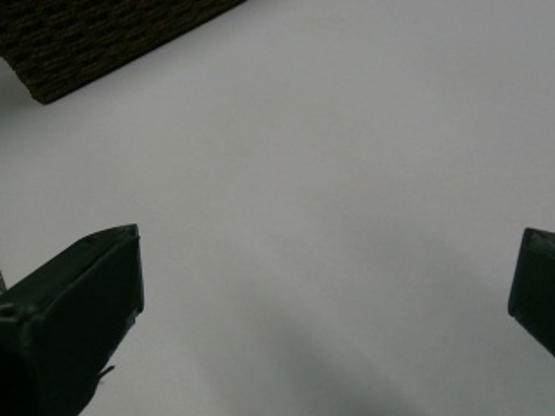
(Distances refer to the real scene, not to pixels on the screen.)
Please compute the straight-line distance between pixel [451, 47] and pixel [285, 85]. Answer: Around 128 mm.
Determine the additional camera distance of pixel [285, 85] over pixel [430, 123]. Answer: Looks like 65 mm.
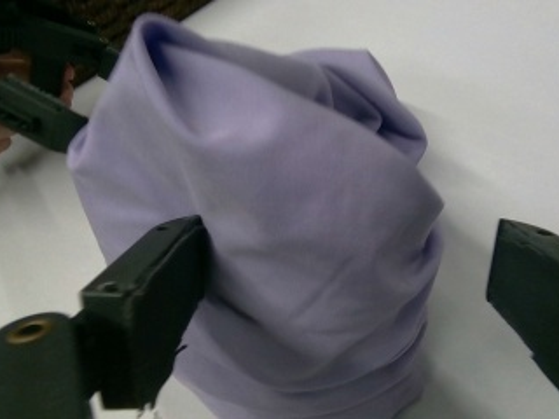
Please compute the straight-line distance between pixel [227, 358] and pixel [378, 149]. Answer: Around 62 mm.
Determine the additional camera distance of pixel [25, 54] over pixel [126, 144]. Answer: Looks like 155 mm.
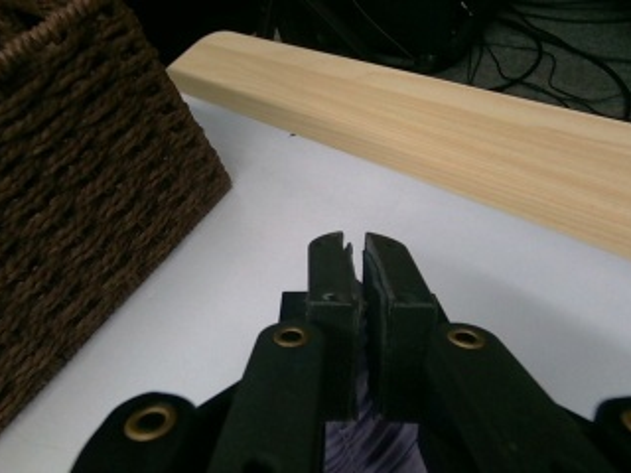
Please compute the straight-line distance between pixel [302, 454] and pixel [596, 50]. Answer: Around 1457 mm.
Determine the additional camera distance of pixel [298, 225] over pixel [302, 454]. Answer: Looks like 180 mm.
